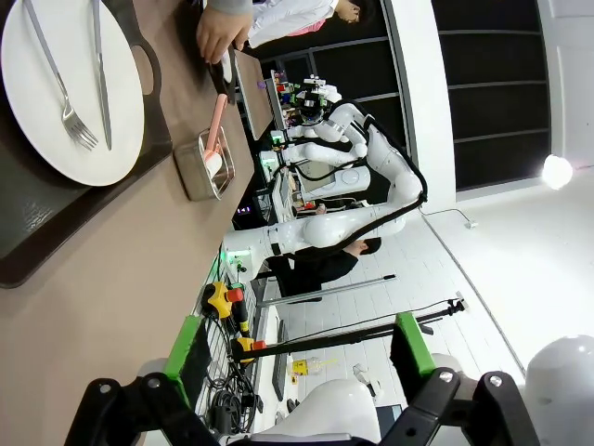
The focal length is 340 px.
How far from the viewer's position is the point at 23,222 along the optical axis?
218mm

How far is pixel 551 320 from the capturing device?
8.447ft

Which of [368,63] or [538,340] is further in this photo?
[368,63]

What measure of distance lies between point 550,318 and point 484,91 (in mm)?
3307

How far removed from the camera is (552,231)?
3.565 metres

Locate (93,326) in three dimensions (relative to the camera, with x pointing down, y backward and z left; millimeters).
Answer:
(98, -284, 202)

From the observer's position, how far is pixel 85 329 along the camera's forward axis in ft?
0.892

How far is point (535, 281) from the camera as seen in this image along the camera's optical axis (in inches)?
120.76

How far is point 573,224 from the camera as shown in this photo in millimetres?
3510

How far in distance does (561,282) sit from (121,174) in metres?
4.074

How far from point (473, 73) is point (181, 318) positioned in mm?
5091

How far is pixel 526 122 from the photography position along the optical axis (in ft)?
14.065

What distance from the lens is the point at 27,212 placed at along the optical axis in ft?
0.733

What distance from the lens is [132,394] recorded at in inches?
3.58

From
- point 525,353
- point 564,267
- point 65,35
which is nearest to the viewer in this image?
point 65,35

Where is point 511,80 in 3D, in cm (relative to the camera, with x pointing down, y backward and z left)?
(-223.3, -402.7, -325.9)

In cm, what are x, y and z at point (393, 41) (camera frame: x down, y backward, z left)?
(-255.1, -399.8, -133.5)

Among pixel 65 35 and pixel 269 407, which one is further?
pixel 269 407

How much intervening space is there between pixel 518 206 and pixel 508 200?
0.843ft

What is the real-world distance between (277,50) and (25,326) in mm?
4843

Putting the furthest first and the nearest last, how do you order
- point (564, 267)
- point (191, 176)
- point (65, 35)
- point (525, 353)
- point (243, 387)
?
1. point (564, 267)
2. point (525, 353)
3. point (243, 387)
4. point (191, 176)
5. point (65, 35)

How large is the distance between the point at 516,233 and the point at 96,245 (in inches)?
185.09

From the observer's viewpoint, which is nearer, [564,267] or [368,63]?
[564,267]
